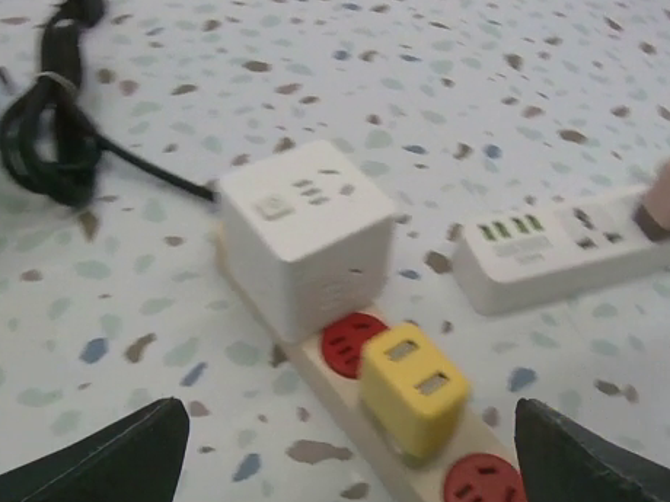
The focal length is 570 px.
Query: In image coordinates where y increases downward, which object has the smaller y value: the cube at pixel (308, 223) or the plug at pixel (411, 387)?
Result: The cube.
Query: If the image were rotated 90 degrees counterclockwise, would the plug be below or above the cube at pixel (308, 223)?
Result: Above.
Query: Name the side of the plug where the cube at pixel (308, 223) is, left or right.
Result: Left.
